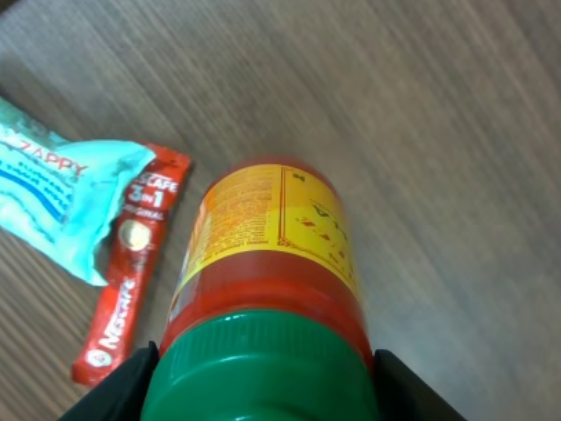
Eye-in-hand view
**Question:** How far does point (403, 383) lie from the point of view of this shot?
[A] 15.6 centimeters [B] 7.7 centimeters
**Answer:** B

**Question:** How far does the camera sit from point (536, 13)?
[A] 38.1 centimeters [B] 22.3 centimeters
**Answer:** B

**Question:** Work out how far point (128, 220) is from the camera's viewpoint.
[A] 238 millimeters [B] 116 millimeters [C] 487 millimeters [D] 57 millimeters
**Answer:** A

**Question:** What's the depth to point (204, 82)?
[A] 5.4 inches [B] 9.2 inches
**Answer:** B

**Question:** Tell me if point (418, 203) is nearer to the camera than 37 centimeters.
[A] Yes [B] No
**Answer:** A

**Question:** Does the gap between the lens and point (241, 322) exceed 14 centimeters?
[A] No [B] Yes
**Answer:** A

